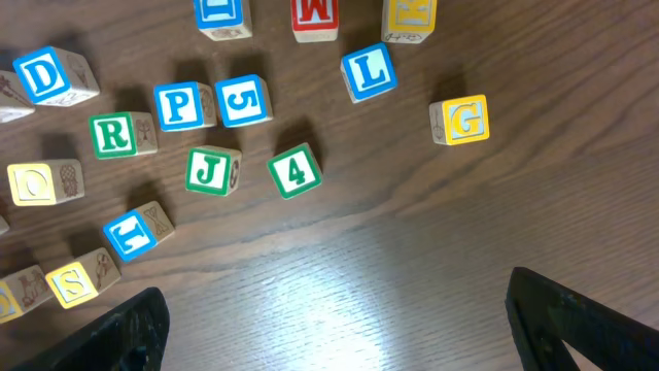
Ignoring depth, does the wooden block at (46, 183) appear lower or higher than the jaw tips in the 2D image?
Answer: higher
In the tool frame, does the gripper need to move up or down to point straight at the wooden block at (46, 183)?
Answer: down
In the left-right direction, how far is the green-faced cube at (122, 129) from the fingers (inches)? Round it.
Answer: 6 inches to the left
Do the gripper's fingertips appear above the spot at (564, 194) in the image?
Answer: no
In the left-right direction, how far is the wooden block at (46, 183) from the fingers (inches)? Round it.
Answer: 8 inches to the left
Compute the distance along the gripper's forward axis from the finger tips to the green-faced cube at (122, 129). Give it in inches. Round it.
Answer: approximately 6 inches
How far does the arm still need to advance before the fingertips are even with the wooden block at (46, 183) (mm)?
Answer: approximately 139 millimeters
